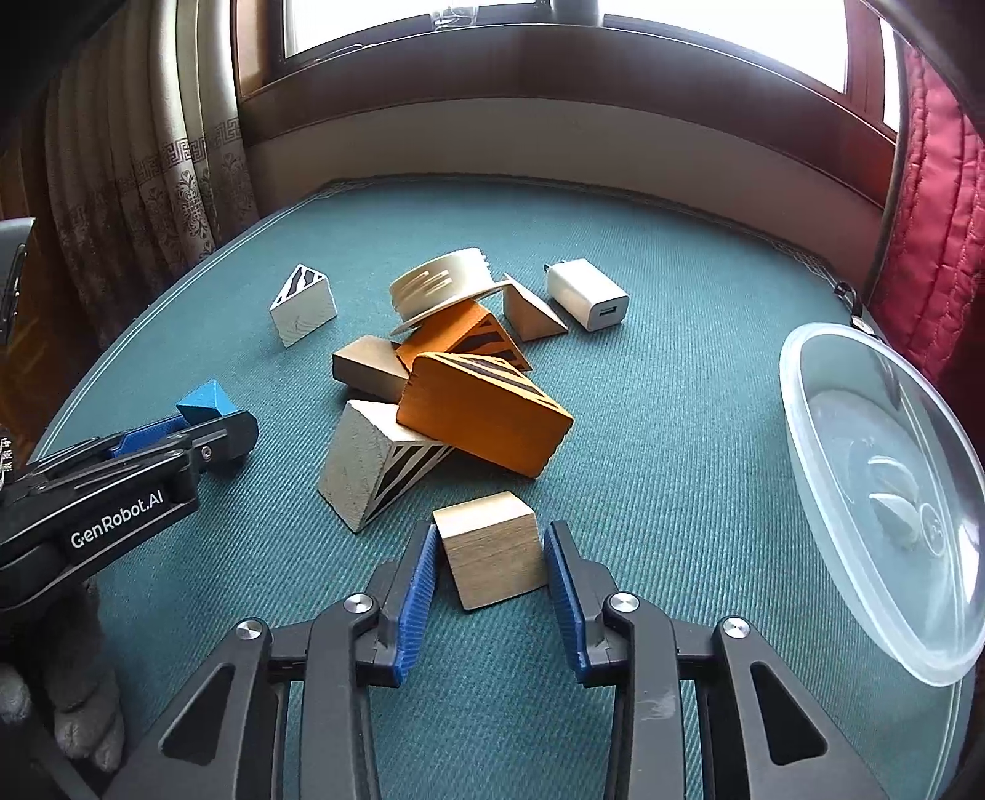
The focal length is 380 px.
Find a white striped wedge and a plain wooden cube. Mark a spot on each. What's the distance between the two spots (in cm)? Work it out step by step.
White striped wedge: pixel (379, 471), depth: about 12.4 cm
Plain wooden cube: pixel (491, 548), depth: about 11.2 cm
Difference across the image: about 4.4 cm
Depth difference = 12.4 - 11.2 = 1.2 cm
Total distance = sqrt(difference across the image^2 + depth difference^2) = sqrt(4.4^2 + 1.2^2) = 4.6 cm
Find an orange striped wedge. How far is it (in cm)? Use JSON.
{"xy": [487, 413], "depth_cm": 13.2}
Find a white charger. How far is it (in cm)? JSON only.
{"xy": [588, 294], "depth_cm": 19.0}
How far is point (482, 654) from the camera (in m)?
0.10
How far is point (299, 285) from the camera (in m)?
0.19
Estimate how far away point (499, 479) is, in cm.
14.6
